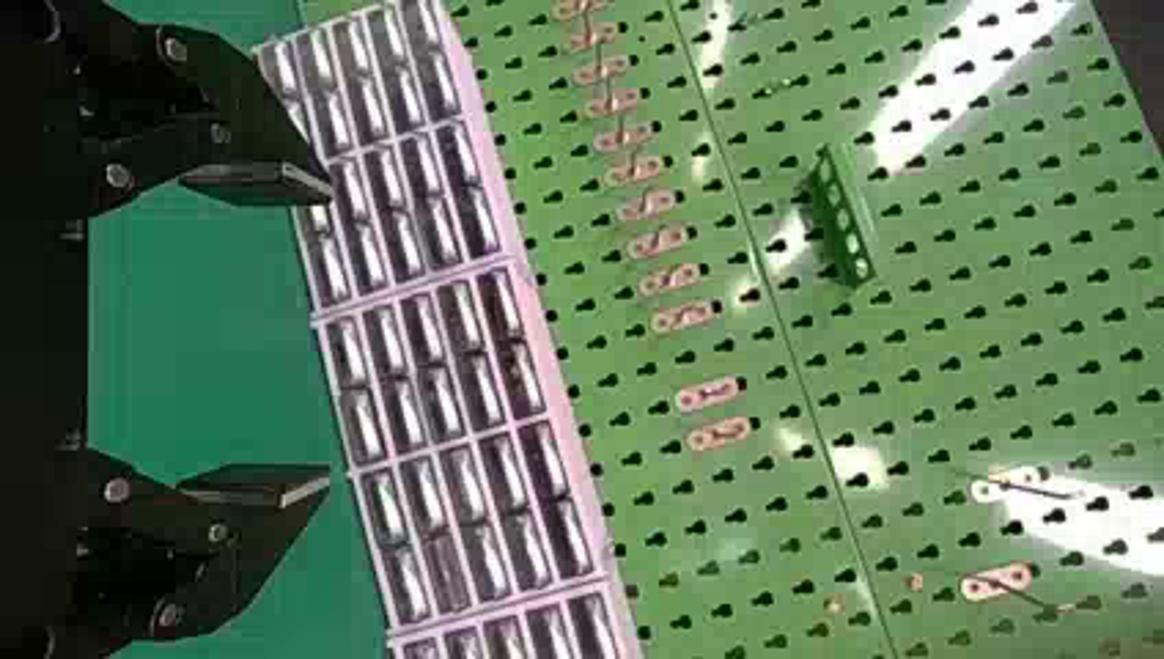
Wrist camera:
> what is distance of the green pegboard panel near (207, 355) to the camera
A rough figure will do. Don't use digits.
forty-five centimetres
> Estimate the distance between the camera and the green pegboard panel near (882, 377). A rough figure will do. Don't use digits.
seventy-one centimetres
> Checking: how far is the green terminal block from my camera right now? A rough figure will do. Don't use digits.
seventy centimetres
